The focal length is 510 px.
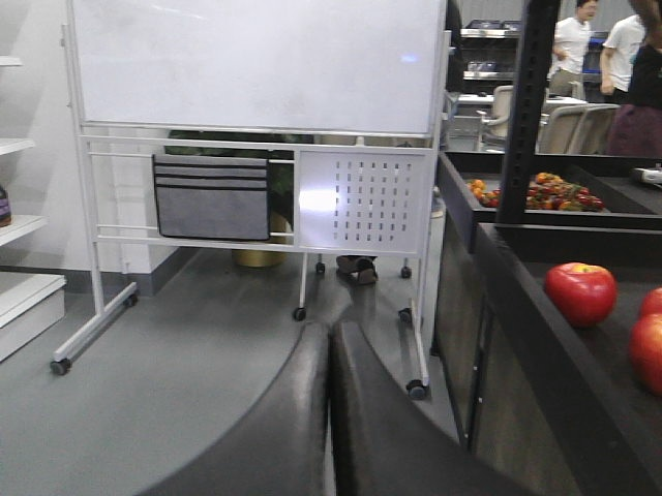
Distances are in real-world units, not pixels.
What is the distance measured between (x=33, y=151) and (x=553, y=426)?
220.7cm

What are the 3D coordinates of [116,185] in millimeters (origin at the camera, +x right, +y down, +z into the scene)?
(-870, -194, 2110)

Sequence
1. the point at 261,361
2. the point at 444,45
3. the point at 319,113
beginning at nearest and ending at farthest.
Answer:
1. the point at 444,45
2. the point at 319,113
3. the point at 261,361

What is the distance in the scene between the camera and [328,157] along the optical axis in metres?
1.665

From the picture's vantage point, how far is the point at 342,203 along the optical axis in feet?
5.609

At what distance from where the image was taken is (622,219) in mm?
1041

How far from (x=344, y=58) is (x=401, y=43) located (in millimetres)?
177

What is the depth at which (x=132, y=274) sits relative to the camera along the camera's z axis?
223.7 cm

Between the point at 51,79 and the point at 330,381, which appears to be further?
the point at 51,79

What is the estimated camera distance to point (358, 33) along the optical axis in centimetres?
156.7

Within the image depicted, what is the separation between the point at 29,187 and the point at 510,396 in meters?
2.094

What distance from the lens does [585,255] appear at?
3.184ft

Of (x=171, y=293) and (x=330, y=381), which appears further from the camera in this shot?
(x=171, y=293)

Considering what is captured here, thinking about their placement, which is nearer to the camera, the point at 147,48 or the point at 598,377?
the point at 598,377

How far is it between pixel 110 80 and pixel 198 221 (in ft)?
1.772

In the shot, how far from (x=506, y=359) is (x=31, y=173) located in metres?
2.050

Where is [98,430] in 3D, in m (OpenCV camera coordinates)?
(-0.662, 0.569, 1.488)

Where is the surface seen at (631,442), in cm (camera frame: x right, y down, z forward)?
(24.5, 17.0, 41.7)

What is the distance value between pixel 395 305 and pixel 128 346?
3.545 ft

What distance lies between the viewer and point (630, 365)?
2.086ft

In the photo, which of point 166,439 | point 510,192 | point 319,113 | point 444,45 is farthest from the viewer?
point 319,113

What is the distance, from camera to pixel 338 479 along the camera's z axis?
0.083 m

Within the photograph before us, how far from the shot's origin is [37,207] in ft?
7.247
